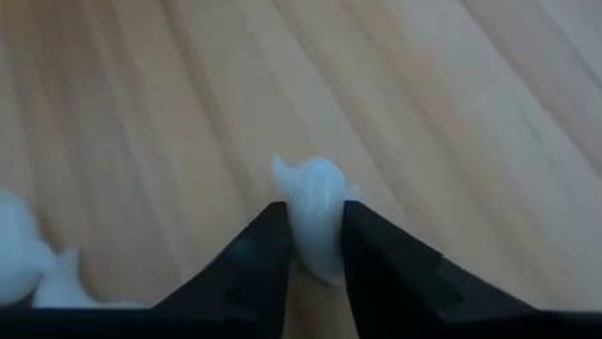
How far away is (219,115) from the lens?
0.403ft

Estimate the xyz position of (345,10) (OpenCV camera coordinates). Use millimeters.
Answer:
(14, -53, 142)

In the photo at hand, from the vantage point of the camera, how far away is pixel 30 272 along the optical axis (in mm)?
96

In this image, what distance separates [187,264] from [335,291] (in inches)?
1.47

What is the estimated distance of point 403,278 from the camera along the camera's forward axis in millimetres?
70

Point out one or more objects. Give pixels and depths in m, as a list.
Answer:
- small white trinket (310,210): 0.107 m

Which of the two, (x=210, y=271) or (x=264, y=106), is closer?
(x=210, y=271)

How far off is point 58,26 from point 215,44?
0.050 metres

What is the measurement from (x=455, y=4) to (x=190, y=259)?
0.391 ft

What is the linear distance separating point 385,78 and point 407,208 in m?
0.041

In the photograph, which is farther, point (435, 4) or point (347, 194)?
point (435, 4)

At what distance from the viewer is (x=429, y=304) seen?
0.204 ft

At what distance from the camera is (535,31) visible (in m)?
0.148

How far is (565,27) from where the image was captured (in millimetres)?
150

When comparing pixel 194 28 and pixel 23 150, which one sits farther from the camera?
pixel 194 28

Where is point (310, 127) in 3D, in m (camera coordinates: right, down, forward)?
(0.002, -0.012, 0.125)

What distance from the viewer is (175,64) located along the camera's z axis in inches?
5.00

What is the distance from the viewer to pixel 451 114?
132 mm
